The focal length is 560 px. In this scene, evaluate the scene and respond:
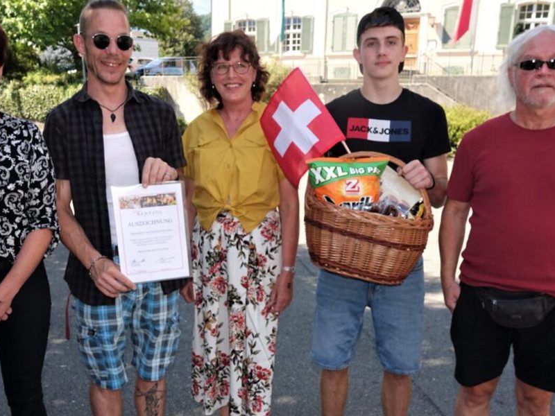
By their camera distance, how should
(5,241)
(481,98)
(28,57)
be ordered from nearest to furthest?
(5,241), (481,98), (28,57)

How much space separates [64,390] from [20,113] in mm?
21358

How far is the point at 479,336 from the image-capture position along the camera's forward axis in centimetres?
272

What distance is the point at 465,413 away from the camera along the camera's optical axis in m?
2.90

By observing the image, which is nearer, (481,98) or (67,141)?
(67,141)

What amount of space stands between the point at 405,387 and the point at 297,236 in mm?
994

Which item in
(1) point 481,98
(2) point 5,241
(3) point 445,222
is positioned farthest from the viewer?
(1) point 481,98

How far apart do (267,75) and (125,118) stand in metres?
0.83

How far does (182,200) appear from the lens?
267 centimetres

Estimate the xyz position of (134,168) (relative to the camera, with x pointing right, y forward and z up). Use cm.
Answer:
(-69, 270, 19)

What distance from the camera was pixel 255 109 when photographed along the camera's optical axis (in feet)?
9.73

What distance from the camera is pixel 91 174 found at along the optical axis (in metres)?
2.63

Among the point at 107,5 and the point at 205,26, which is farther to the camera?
the point at 205,26

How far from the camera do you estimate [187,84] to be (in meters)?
21.5

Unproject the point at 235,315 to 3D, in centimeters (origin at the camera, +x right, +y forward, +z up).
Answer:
(-22, 294, -56)

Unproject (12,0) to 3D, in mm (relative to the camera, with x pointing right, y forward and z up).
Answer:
(-9122, 19025, 7146)

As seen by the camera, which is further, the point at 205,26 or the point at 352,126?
the point at 205,26

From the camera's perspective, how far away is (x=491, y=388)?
2.84 metres

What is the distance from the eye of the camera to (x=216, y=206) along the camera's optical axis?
2.86 meters

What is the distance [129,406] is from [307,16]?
85.4ft

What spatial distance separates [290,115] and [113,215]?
3.22 feet

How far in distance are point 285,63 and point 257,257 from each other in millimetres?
26074

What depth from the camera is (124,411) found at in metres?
3.47
